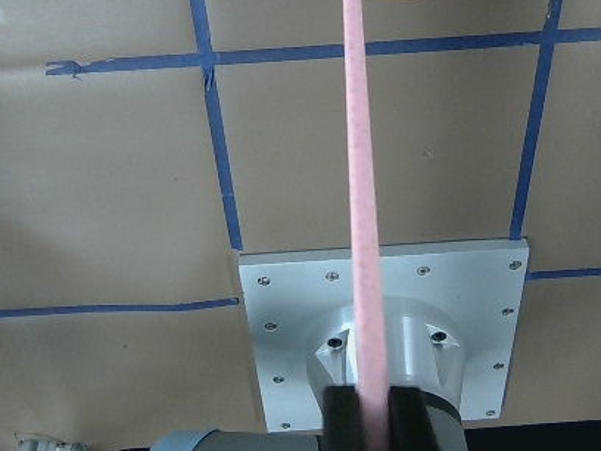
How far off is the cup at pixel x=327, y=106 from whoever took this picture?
not visible
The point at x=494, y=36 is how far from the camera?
18 in
